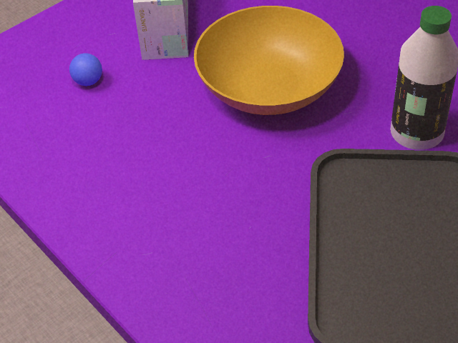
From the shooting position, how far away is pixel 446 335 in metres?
0.840

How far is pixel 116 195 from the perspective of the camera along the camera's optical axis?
3.205 ft

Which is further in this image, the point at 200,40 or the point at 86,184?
the point at 200,40

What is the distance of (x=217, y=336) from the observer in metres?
0.854

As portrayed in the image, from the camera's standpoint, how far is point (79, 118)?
1.058m

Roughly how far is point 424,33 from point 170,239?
1.108 ft

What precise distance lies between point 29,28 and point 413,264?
0.602 meters

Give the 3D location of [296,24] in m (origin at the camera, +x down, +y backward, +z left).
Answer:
(-0.182, -1.099, -0.084)

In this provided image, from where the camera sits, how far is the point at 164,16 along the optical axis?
107.1 cm

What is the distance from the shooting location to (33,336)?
6.139 ft

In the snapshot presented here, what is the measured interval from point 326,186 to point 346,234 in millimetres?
67

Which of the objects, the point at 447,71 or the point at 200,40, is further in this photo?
the point at 200,40

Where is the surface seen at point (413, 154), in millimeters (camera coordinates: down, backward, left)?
(-19, -980, -204)

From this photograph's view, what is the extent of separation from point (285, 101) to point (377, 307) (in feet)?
0.985

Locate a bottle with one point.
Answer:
(425, 82)

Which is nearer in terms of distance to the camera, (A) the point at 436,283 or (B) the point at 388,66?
(A) the point at 436,283

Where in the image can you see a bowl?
[268,58]

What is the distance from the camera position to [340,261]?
2.958ft

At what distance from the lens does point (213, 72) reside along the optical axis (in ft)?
3.516
